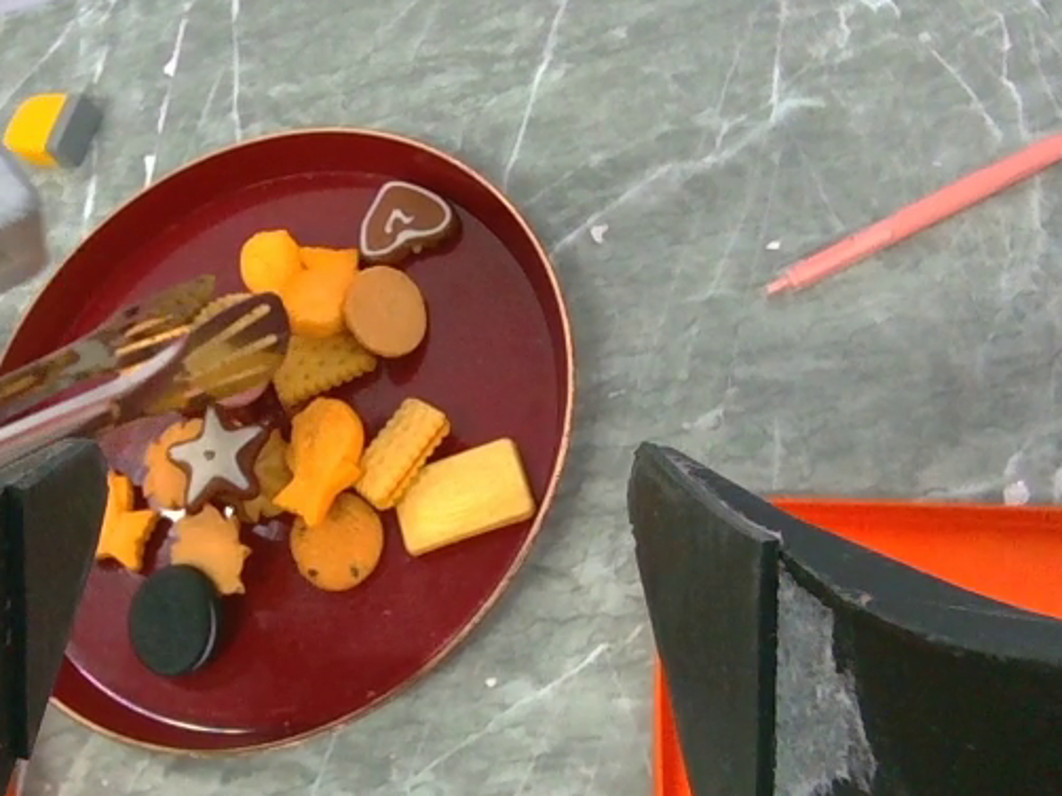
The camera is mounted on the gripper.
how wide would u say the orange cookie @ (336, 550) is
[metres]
Approx. 0.041 m.
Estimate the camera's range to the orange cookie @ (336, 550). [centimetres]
Approx. 38.6 cm.
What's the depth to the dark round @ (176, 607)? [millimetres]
Approx. 386 mm.
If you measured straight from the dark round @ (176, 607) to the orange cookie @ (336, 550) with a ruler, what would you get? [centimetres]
Approx. 7.2 cm.
